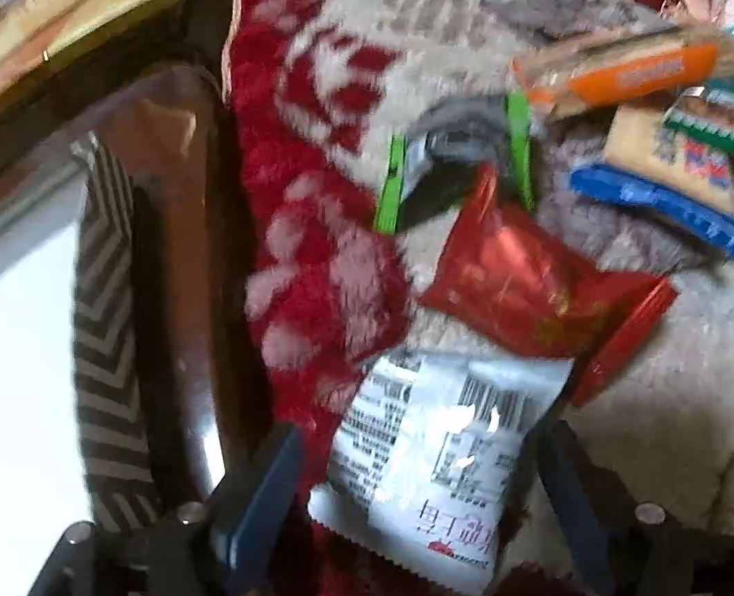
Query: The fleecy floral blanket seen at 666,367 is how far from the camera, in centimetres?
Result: 12.5 cm
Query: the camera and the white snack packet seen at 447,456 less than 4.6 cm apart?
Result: No
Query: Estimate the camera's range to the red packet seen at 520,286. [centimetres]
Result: 11.1 cm
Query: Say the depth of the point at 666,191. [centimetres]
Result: 11.8 cm
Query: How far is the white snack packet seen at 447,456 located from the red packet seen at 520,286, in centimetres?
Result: 5.1 cm
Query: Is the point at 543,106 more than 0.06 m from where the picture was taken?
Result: Yes
